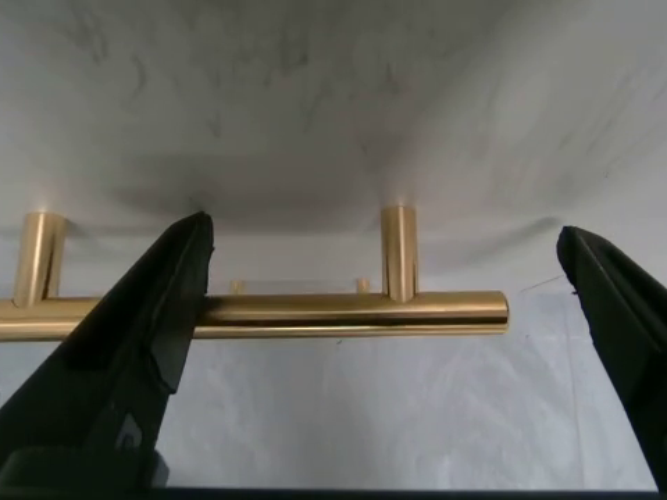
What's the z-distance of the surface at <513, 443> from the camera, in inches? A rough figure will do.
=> 20 inches
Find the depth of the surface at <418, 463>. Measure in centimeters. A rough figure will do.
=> 50 centimeters
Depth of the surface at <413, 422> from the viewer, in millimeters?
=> 513 millimeters
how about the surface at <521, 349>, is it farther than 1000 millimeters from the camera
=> no
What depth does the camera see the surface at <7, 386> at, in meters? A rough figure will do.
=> 0.54 meters
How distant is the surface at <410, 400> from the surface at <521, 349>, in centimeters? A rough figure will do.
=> 15 centimeters
